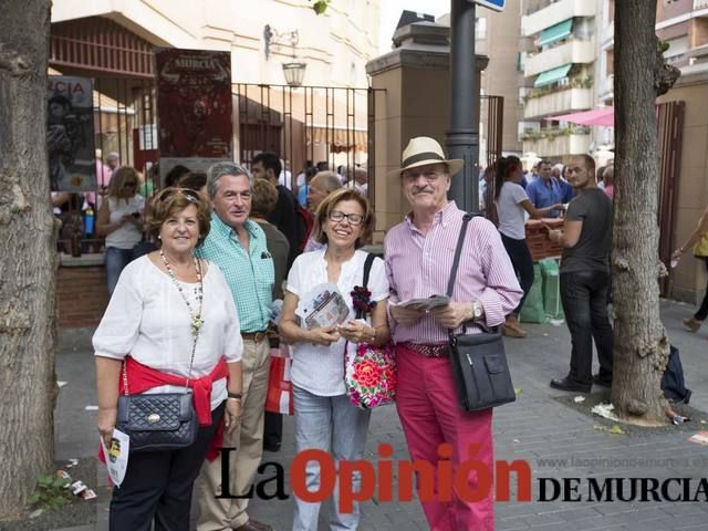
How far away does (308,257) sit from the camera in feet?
11.6

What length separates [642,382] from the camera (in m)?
5.41

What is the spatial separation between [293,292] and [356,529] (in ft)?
4.33

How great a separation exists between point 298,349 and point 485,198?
654 cm

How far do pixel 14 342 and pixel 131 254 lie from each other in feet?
12.3

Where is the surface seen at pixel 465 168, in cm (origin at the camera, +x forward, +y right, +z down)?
(435, 68, -59)

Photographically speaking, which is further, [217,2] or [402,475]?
[217,2]

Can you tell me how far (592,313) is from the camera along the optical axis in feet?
20.4

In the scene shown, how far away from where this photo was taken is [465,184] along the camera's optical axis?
4.35 m

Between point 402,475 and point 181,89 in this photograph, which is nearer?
point 402,475

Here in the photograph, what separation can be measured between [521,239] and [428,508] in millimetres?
5177

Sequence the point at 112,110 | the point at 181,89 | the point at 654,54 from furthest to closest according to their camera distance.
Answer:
1. the point at 112,110
2. the point at 181,89
3. the point at 654,54

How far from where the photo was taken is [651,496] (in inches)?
165

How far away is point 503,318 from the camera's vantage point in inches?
131

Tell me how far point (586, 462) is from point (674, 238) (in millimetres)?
6236

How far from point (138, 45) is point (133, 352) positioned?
15.3 metres

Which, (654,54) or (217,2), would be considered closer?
(654,54)

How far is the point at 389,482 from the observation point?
4.24 metres

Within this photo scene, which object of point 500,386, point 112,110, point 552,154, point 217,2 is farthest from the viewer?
point 552,154

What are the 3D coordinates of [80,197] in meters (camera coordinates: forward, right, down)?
(8.80, -3.43, -0.85)

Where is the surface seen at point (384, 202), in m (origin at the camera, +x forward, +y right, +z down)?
(8.67, 0.37, -0.76)

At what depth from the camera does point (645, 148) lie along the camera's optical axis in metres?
5.40

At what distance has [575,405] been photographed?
5.89 meters
